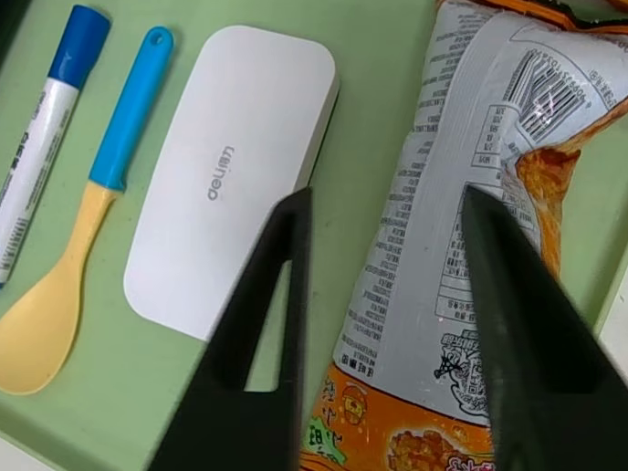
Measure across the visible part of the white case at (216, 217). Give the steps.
Physical span ≈ 12.9 cm
Edge pixels: (176, 330), (281, 35)
Apparent span = sqrt((281 - 176)^2 + (330 - 35)^2) = 313 px
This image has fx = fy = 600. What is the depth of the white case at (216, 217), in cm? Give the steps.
Distance = focal length * physical span / apparent span = 600 * 12.9 / 313 = 24.7 cm
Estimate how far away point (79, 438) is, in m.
0.267
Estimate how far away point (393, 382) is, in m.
0.194
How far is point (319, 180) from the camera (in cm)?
26.4
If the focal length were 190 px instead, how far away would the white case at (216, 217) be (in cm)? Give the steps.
Distance = focal length * physical span / apparent span = 190 * 12.9 / 313 = 7.8 cm
